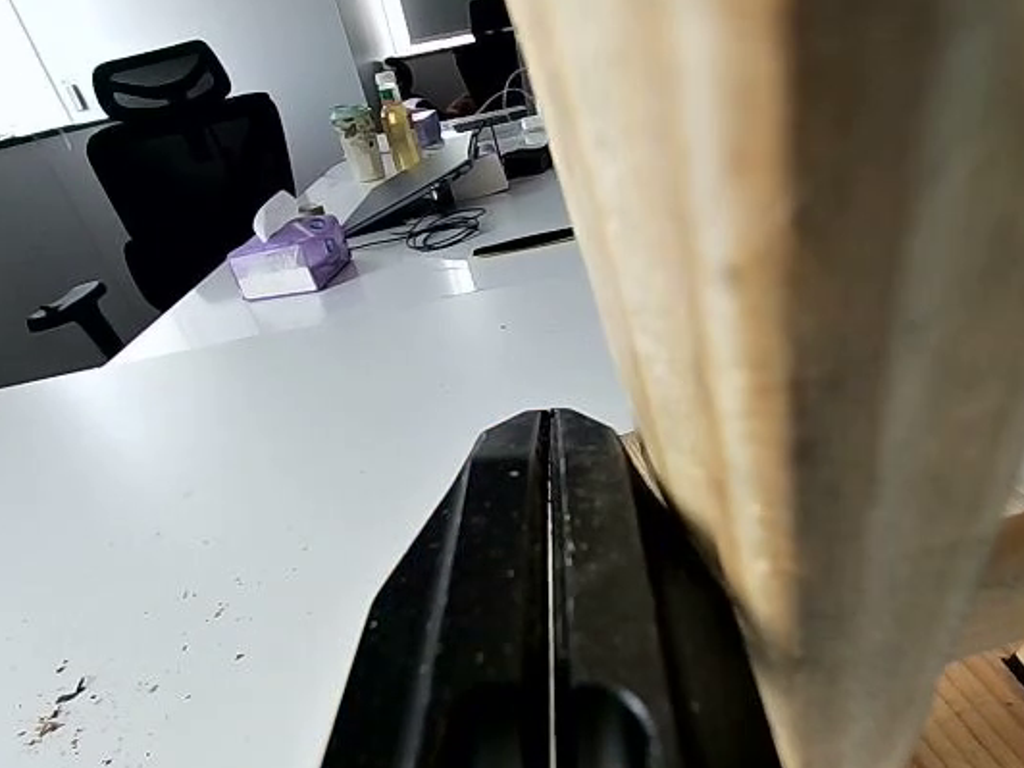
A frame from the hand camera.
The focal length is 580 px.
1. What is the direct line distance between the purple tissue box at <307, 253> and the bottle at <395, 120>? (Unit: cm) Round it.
around 61 cm
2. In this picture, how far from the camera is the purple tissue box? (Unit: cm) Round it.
around 69 cm
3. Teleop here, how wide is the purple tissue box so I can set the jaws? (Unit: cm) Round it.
around 8 cm
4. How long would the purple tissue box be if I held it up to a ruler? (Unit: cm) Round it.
around 14 cm
